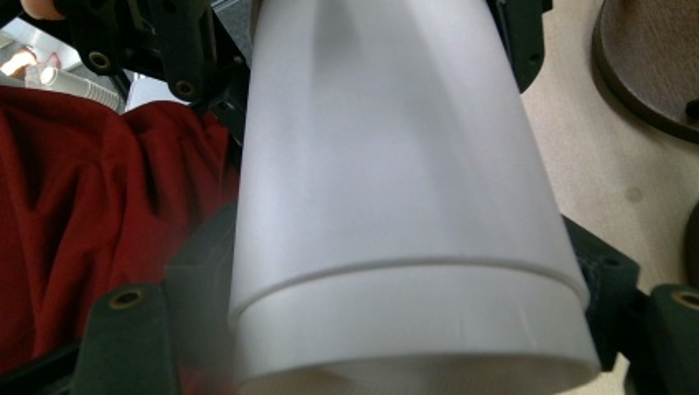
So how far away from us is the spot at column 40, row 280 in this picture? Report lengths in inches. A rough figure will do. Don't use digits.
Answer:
nine inches
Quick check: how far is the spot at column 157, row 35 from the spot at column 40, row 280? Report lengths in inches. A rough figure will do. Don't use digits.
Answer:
eight inches
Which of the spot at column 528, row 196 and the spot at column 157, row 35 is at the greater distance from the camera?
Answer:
the spot at column 157, row 35
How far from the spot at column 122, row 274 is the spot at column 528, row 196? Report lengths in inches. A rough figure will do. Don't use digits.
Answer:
nine inches
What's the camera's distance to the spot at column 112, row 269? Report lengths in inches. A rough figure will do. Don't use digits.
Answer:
nine inches
